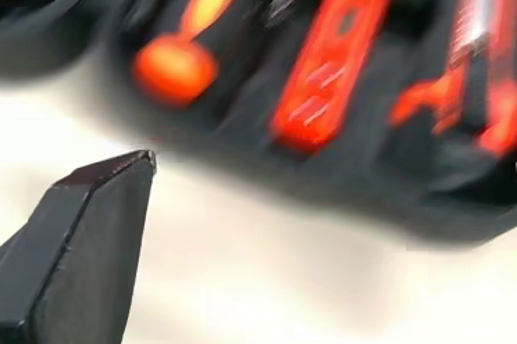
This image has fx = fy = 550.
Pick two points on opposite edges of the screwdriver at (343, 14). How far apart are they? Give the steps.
Real size ≈ 2.0 cm
Endpoints: (320, 5), (378, 28)
Apparent size = sqrt((378 - 320)^2 + (28 - 5)^2) = 62 px
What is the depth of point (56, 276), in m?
0.063
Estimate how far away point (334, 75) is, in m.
0.164
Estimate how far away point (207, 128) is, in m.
0.151
